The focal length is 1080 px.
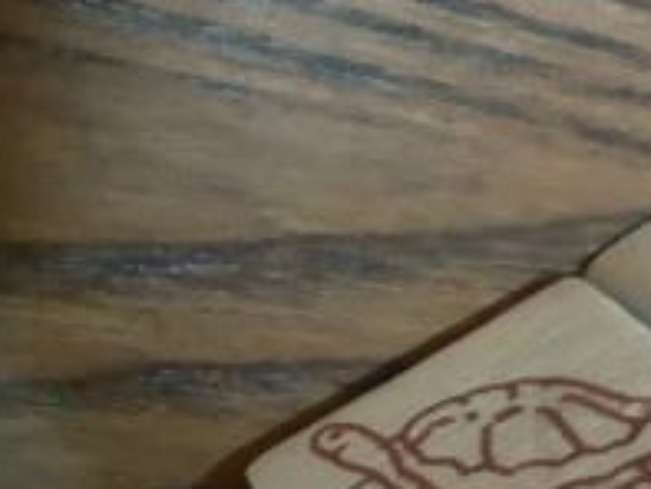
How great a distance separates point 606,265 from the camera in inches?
3.41

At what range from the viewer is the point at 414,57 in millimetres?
75

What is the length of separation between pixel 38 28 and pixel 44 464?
32mm

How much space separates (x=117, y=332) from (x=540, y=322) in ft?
0.107

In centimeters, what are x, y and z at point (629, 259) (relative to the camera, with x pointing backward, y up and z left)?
(-8.6, -0.1, -2.4)

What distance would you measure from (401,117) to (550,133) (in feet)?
0.040

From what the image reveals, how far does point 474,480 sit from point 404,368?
1.3 centimetres

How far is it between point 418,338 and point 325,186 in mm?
16

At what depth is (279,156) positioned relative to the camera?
0.075 meters

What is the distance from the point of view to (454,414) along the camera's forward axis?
80 millimetres

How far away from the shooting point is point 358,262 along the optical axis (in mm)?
80

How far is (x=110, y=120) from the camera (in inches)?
2.73

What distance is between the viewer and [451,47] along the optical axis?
7.6cm

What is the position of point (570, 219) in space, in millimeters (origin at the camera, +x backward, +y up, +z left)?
(-85, 2, -19)

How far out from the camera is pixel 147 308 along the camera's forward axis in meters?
0.076

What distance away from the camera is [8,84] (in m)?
0.066

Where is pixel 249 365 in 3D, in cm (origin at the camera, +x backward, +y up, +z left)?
(-8.1, -0.9, 0.6)
